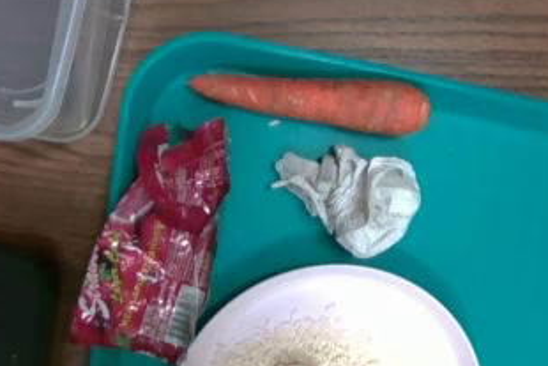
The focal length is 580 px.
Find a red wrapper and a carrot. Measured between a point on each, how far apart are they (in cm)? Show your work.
Red wrapper: at (145, 289), depth ~ 30.1 cm
Carrot: at (382, 106), depth ~ 30.6 cm
Difference in the image plane ~ 15.8 cm
Depth difference = 30.6 - 30.1 = 0.5 cm
Total distance = sqrt(difference in the image plane**2 + depth difference**2) = sqrt(15.8**2 + 0.5**2) = 15.8 cm
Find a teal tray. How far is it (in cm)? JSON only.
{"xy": [540, 246], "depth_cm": 36.4}
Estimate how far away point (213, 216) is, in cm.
29.7
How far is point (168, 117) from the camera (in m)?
0.312
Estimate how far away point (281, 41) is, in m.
0.321
